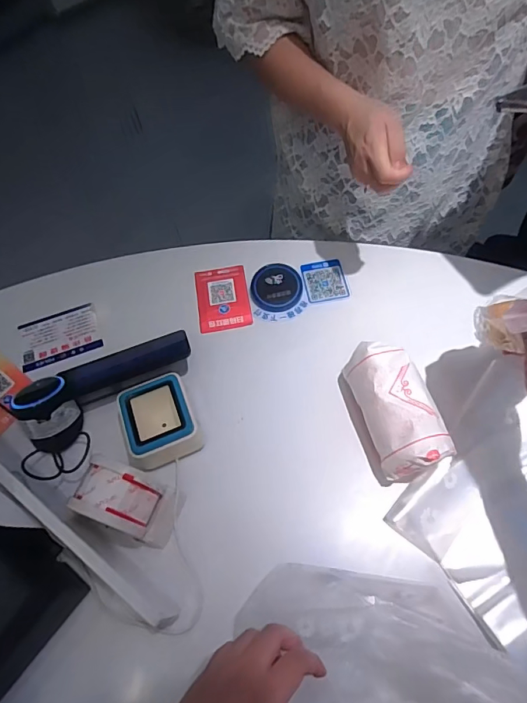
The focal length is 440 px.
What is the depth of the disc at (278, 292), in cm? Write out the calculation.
Opposite edges: (250, 294), (305, 294)
Real size ≈ 8.7 cm
Size in the image = 305 − 250 = 55 px
Depth = focal length × real size / size in the image = 440 × 8.7 / 55 = 69.6 cm
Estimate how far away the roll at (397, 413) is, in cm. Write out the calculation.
Opposite edges: (361, 342), (421, 474)
Real size ≈ 18.2 cm
Size in the image = √((421 − 361)² + (474 − 342)²) = 145 px
Depth = focal length × real size / size in the image = 440 × 18.2 / 145 = 55.2 cm
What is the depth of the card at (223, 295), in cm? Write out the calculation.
Opposite edges: (217, 268), (226, 330)
Real size ≈ 9.9 cm
Size in the image = √((226 − 217)² + (330 − 268)²) = 63 px
Depth = focal length × real size / size in the image = 440 × 9.9 / 63 = 69.1 cm
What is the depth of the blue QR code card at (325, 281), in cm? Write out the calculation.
Opposite edges: (304, 286), (345, 277)
Real size ≈ 6.6 cm
Size in the image = √((345 − 304)² + (286 − 277)²) = 42 px
Depth = focal length × real size / size in the image = 440 × 6.6 / 42 = 69.1 cm
